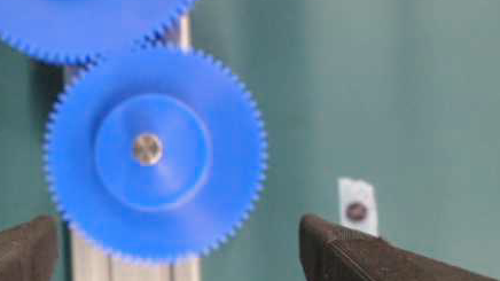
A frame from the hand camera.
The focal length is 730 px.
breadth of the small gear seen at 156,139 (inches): 4.0
